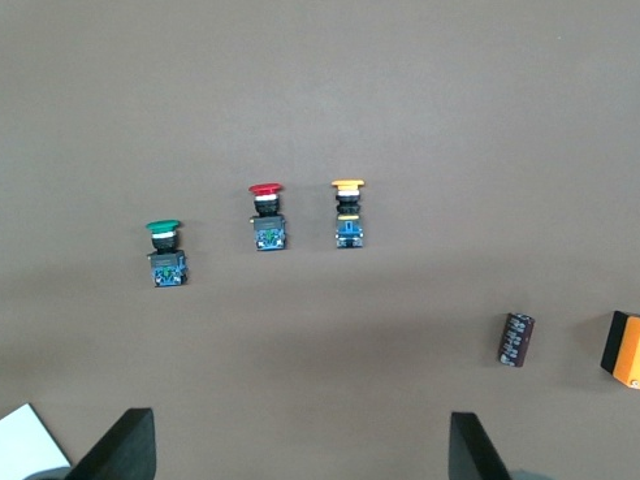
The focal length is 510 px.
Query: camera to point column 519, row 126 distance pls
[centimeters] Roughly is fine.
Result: 60 cm
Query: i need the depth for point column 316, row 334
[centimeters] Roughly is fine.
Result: 64 cm
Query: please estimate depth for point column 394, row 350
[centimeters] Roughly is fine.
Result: 64 cm
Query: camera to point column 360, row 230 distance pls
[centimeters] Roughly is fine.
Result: 59 cm
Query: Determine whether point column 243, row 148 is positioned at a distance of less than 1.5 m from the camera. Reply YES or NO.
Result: YES
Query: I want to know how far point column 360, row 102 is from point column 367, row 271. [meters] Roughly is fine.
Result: 0.21 m
